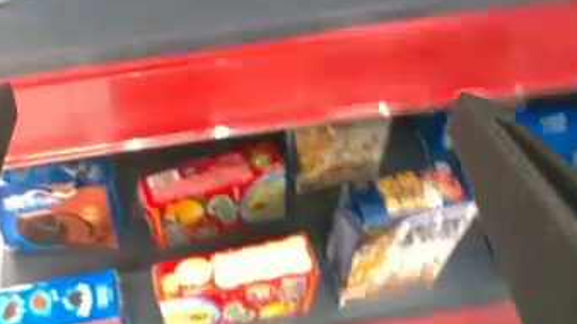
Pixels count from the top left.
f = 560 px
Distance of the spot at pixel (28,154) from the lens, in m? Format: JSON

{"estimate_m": 0.215}

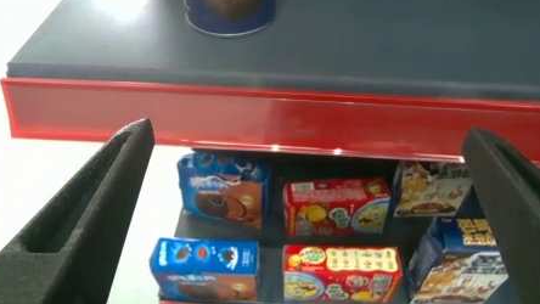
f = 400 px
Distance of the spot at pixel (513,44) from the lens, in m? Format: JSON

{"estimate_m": 0.242}

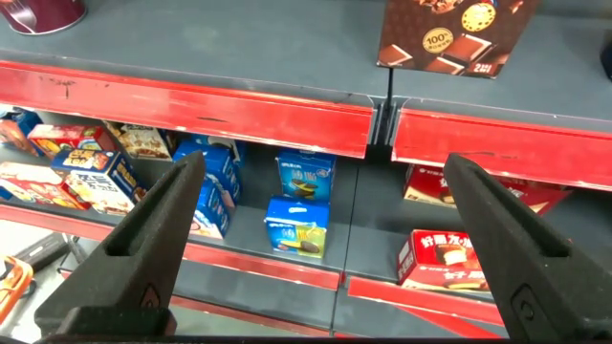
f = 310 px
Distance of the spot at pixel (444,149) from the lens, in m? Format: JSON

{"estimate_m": 0.227}

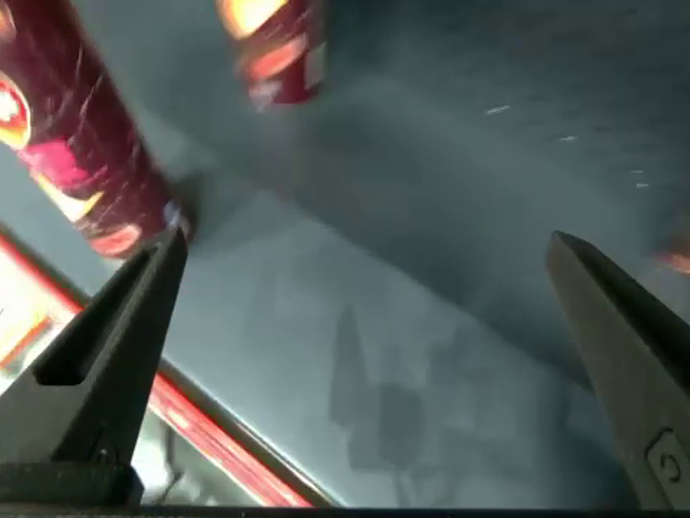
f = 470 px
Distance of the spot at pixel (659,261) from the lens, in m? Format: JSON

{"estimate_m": 0.330}

